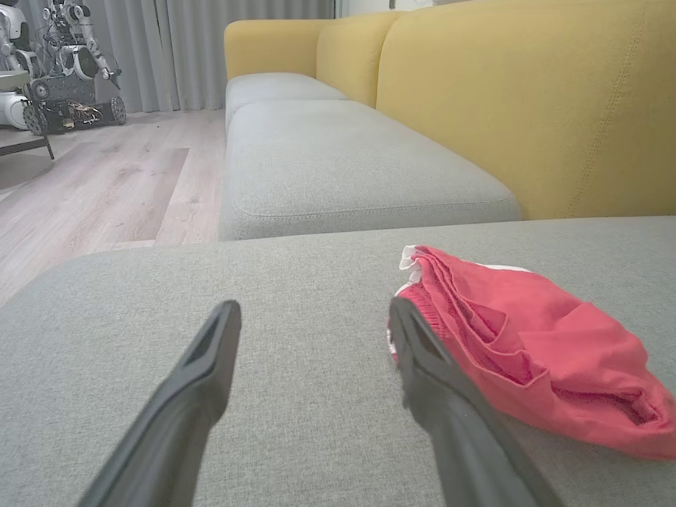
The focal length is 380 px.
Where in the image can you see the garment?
[538, 354]

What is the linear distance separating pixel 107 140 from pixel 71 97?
623 mm

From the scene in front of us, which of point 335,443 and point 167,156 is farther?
point 167,156

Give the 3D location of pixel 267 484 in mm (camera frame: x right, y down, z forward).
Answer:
(-39, 131, 203)

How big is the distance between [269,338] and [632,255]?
0.414 m

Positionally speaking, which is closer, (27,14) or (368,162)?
(368,162)

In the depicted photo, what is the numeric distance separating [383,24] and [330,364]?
5.411 ft

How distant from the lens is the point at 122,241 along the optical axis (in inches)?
48.17

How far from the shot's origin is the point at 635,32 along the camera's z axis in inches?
23.55

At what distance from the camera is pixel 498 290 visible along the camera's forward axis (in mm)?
274

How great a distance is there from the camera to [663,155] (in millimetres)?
668

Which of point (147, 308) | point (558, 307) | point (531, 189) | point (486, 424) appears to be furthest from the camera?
point (531, 189)

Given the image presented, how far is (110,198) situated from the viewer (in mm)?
1548

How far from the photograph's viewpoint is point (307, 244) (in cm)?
46.8

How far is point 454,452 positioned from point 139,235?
1.402m

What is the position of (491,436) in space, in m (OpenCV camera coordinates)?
(0.026, 0.031, 0.064)

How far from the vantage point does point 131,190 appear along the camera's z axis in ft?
5.411

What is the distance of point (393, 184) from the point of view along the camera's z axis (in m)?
0.712
